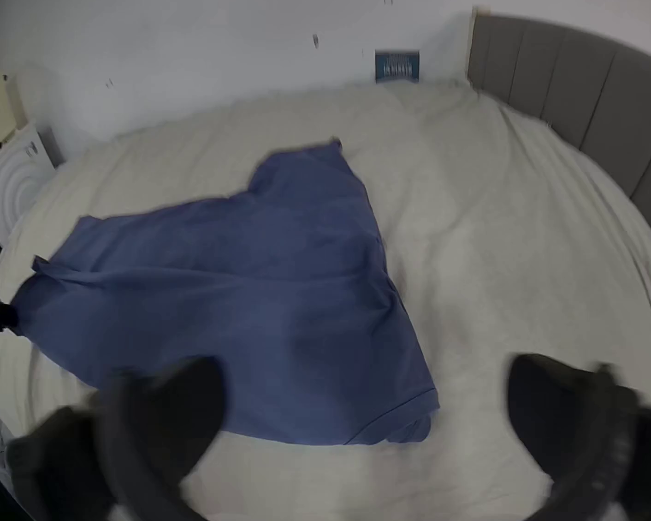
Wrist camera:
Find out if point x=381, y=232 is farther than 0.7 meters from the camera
No.

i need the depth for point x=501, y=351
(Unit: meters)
Approx. 0.206 meters.

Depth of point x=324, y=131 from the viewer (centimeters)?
Approx. 51.4 centimeters.

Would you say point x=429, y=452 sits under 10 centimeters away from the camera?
No.

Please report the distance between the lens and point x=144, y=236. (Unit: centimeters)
Approx. 37.2 centimeters.

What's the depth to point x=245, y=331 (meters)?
Approx. 0.250 meters.

